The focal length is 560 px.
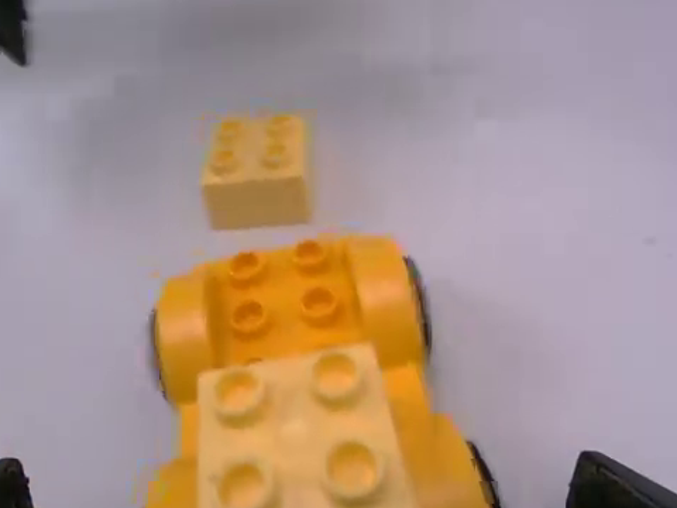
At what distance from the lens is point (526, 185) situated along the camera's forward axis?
18.2cm

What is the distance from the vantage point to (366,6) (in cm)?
29.2

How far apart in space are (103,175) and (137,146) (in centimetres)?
2.0

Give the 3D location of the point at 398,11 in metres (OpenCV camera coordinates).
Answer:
(0.029, -0.119, 0.282)

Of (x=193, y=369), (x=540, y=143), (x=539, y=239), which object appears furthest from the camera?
(x=540, y=143)

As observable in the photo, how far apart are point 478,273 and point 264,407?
0.289ft

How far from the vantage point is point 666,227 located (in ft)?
0.538

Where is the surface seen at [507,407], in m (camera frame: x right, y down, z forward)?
(0.039, 0.035, 0.129)

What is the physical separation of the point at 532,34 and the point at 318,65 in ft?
0.308

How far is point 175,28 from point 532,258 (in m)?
0.236

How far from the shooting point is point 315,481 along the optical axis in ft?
0.263

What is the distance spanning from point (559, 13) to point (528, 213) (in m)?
0.137

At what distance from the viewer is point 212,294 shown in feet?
0.412

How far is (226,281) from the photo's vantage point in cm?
13.5

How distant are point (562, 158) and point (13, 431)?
184mm

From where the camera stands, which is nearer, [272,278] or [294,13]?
[272,278]

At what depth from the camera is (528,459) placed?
12.0 centimetres

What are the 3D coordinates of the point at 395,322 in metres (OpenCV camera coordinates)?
(0.012, 0.014, 0.114)

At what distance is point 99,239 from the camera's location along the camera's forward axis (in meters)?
0.185

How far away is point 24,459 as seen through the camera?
0.129 m

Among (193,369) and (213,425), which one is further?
(193,369)

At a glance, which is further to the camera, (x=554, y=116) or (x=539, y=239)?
(x=554, y=116)

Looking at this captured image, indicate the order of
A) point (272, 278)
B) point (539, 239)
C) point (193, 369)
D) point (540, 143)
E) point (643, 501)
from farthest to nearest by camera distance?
point (540, 143), point (539, 239), point (272, 278), point (193, 369), point (643, 501)
